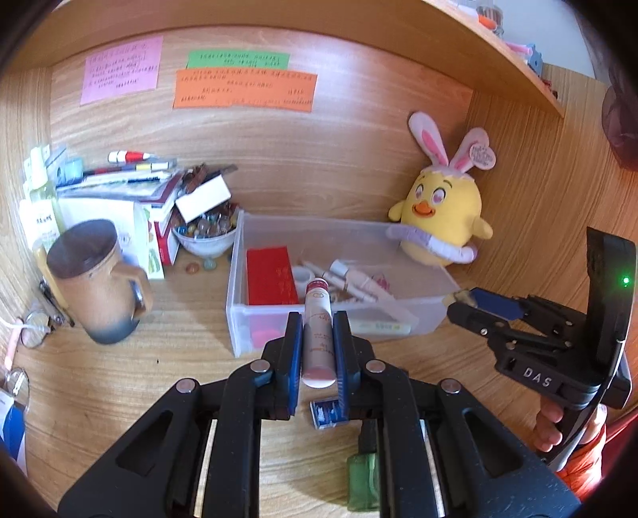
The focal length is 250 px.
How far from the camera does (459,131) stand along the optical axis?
15.48 inches

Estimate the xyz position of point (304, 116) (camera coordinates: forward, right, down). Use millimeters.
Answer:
(327, -22, -214)

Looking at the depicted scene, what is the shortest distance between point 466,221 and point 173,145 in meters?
0.47

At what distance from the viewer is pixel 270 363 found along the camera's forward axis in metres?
0.08

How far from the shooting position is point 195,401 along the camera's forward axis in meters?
0.06

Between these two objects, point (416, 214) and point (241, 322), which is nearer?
point (241, 322)

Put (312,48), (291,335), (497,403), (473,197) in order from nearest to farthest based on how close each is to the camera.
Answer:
(291,335) → (497,403) → (312,48) → (473,197)

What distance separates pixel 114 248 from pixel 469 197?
1.527ft

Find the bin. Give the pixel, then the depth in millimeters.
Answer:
[255,319], 195 millimeters

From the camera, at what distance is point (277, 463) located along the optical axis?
147mm

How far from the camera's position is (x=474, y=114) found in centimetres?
35.2

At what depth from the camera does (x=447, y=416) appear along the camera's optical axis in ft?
0.17

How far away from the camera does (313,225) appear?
332 mm

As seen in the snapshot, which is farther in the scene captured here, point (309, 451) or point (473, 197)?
point (473, 197)

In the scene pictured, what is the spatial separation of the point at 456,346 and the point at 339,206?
1.008 feet

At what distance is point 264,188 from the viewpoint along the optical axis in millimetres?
381

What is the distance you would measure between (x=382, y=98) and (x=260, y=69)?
0.20 m

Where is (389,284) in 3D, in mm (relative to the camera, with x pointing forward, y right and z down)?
(358, 107, 41)
